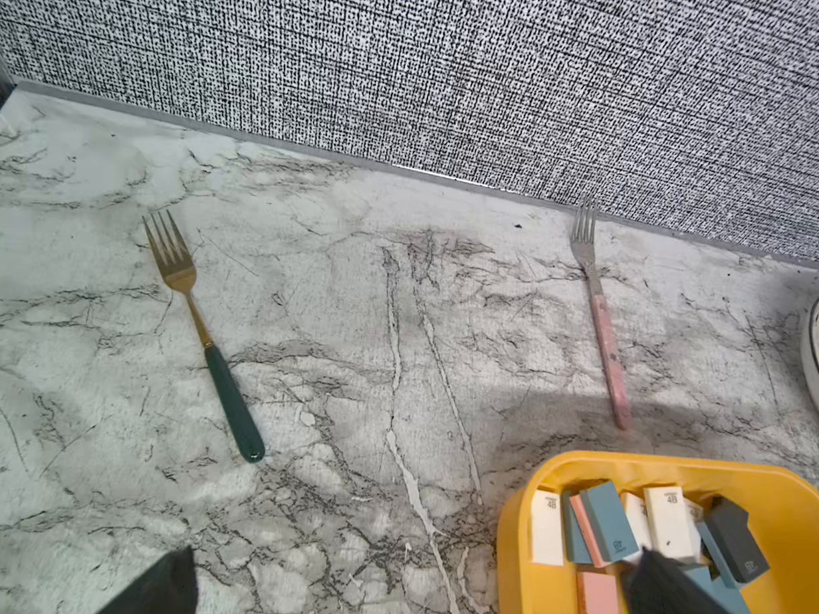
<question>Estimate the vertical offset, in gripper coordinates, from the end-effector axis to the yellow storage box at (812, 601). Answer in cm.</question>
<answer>Down 21.1 centimetres.</answer>
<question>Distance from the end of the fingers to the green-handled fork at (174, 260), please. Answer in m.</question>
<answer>Approximately 0.311 metres.</answer>
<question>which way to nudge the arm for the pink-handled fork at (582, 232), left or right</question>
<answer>Right.</answer>
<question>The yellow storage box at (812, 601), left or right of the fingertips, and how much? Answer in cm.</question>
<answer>Right 28.0 centimetres.</answer>
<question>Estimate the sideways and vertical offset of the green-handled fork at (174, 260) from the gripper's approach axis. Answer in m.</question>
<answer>Left 0.173 metres, then down 0.027 metres.</answer>
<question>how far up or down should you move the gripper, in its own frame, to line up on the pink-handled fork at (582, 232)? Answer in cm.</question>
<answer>Down 4.1 centimetres.</answer>
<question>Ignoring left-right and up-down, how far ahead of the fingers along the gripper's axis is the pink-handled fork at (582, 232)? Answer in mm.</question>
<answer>Approximately 367 millimetres.</answer>
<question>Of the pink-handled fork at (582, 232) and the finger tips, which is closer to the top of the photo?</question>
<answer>The pink-handled fork at (582, 232).</answer>
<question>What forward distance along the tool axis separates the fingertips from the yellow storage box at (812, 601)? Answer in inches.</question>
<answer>Approximately 5.0 inches.</answer>
